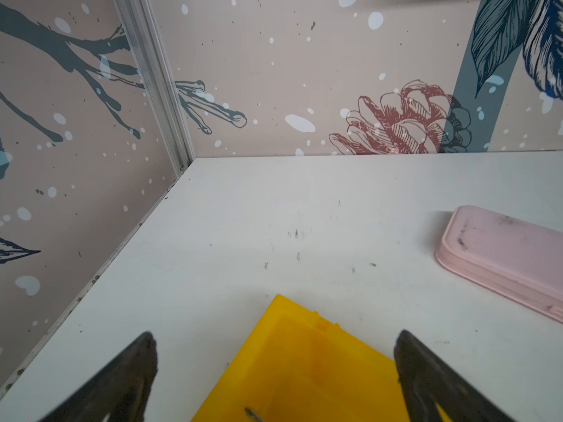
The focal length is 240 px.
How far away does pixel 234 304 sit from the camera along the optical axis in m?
0.246

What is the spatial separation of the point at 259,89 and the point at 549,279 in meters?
0.463

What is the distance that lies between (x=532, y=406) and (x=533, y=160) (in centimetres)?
40.1

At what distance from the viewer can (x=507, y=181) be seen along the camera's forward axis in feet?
1.219

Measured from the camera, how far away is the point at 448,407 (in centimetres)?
6.6

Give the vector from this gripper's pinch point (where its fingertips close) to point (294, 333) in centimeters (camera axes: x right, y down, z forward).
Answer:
(1.2, 2.3, 5.6)

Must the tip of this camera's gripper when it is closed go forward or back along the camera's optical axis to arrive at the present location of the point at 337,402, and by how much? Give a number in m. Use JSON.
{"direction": "forward", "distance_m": 0.084}

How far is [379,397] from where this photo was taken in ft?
0.465

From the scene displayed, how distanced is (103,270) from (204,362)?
0.260 m

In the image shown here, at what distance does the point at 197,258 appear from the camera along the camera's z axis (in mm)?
296

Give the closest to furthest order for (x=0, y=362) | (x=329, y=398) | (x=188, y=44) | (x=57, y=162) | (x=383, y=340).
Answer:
(x=329, y=398)
(x=383, y=340)
(x=0, y=362)
(x=57, y=162)
(x=188, y=44)

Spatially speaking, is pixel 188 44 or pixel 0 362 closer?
pixel 0 362

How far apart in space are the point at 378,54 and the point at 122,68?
441 mm

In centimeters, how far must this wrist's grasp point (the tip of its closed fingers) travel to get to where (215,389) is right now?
5.7

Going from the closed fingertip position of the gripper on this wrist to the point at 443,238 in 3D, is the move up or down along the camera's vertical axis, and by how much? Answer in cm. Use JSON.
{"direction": "up", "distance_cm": 2.2}

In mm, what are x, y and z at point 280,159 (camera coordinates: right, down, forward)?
(-3, -97, 477)

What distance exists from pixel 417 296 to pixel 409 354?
183 millimetres

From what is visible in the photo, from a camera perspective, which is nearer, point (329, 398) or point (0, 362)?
point (329, 398)

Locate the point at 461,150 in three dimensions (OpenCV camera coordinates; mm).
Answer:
(361, -114, 487)

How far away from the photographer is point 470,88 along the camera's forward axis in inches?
16.94

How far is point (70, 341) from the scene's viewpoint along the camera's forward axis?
0.226 m

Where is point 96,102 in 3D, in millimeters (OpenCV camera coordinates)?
(-279, -153, 343)

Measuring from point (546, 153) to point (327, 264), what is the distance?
0.457 m

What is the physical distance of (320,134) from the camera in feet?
1.635

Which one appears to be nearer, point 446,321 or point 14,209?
point 446,321

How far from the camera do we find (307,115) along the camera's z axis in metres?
0.481

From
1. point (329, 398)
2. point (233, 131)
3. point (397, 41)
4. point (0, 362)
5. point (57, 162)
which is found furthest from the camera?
point (233, 131)
